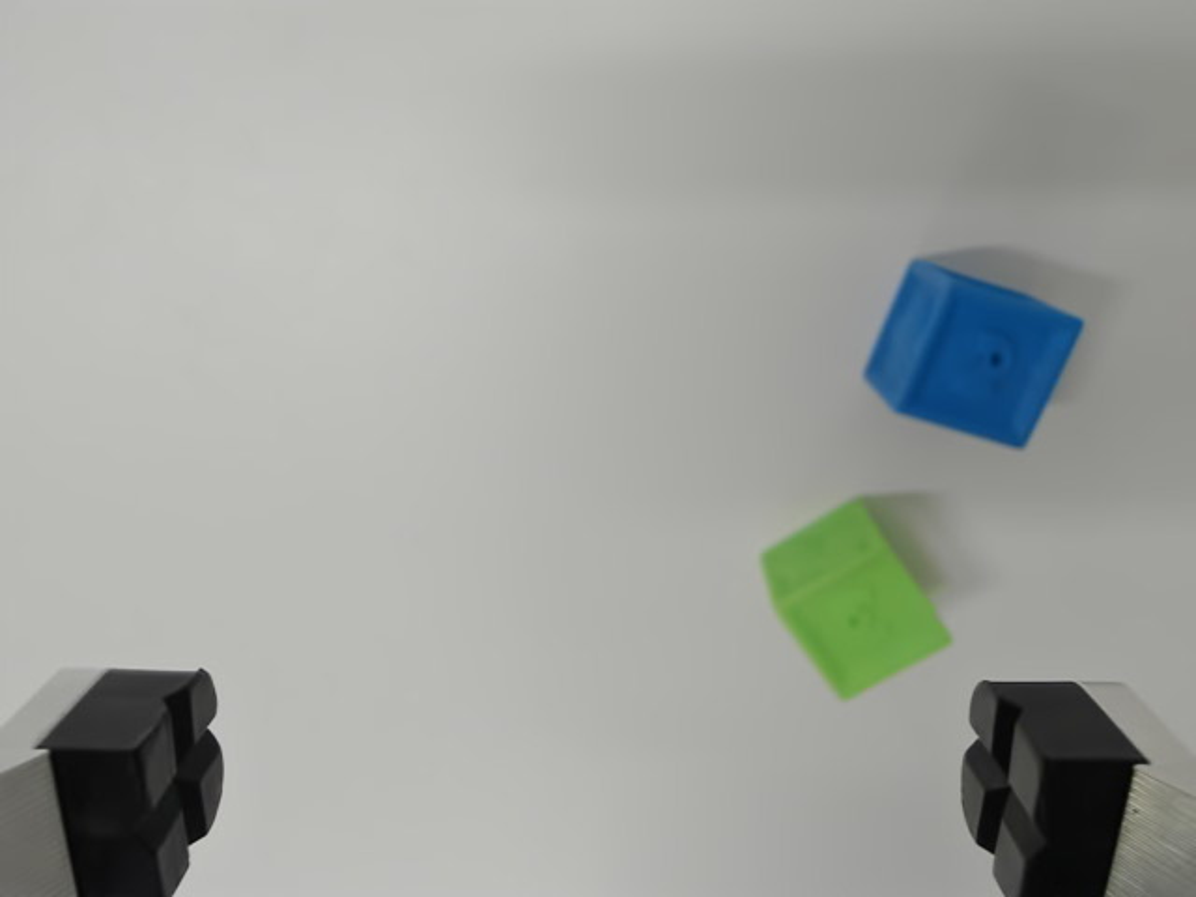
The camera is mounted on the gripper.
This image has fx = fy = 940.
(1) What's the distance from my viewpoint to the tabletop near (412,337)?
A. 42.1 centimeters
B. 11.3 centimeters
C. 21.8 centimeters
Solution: A.
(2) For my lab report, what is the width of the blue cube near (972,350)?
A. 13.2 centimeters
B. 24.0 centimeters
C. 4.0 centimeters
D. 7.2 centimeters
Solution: D.
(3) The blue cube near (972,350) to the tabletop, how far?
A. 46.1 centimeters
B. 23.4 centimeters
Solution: B.
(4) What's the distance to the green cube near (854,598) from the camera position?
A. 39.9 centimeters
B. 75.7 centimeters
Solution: A.
